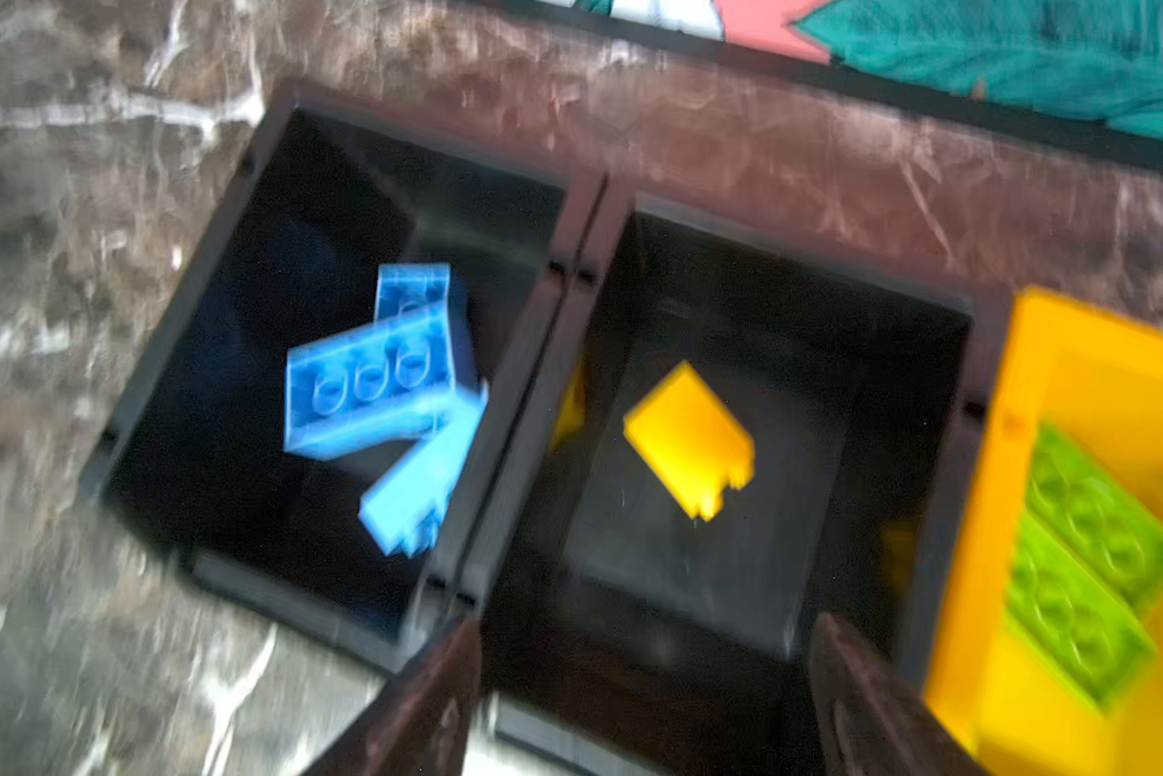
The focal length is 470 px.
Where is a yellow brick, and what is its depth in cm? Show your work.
Position in the image: (687, 439)
Endpoints: (650, 393), (730, 488)
Size in pixels = √((730 - 650)² + (488 - 393)²) = 124 px
Physical size ≈ 4.3 cm
Depth = focal length × physical size / size in pixels = 470 × 4.3 / 124 = 16.3 cm
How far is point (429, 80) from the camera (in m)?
0.249
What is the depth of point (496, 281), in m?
0.221
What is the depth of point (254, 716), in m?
0.199
